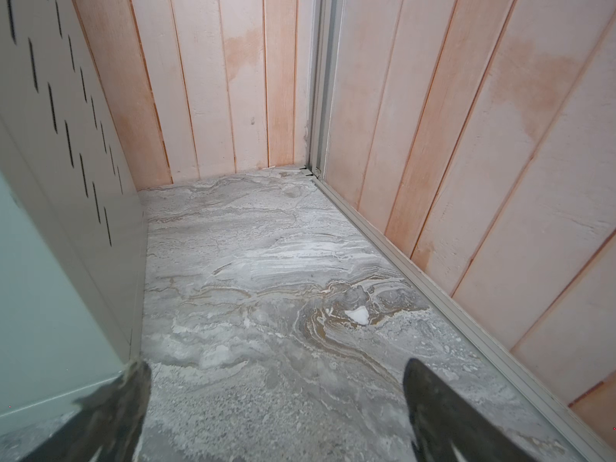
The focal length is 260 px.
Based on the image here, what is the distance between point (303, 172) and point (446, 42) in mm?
258

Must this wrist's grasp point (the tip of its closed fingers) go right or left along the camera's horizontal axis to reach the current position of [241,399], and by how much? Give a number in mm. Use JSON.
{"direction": "left", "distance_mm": 35}

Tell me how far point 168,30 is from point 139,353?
400 millimetres

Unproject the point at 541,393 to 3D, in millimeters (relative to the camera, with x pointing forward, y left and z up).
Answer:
(263, -205, -135)

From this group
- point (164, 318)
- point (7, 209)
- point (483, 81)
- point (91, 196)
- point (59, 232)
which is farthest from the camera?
point (483, 81)

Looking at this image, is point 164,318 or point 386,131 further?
point 386,131

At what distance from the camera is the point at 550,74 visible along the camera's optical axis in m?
0.23

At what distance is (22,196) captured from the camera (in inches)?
3.54

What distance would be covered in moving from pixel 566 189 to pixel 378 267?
6.20 inches

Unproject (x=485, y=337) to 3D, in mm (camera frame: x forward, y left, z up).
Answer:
(300, -183, -105)

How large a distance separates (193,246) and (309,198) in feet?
0.61

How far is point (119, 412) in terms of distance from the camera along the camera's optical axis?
0.226 feet

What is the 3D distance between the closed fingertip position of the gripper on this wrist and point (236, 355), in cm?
12.8

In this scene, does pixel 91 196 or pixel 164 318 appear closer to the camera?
pixel 91 196

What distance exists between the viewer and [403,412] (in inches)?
7.50

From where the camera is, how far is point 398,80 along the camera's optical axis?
0.35 m

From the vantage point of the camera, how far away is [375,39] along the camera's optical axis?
0.36 m

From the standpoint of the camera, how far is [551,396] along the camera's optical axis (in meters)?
0.26

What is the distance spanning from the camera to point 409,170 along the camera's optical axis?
361 mm

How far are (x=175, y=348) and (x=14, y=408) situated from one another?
97mm

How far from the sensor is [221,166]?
1.567ft

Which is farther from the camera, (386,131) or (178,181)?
(178,181)

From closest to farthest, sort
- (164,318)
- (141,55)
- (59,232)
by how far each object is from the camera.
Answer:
(59,232), (164,318), (141,55)

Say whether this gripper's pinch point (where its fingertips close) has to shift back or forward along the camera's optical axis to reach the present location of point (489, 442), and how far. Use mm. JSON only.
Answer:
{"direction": "back", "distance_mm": 28}

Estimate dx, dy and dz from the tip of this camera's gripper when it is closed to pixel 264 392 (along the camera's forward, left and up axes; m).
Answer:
(0.092, 0.019, -0.061)

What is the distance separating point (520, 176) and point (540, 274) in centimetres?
8.3

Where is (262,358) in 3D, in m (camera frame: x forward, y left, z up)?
(0.206, 0.038, -0.096)
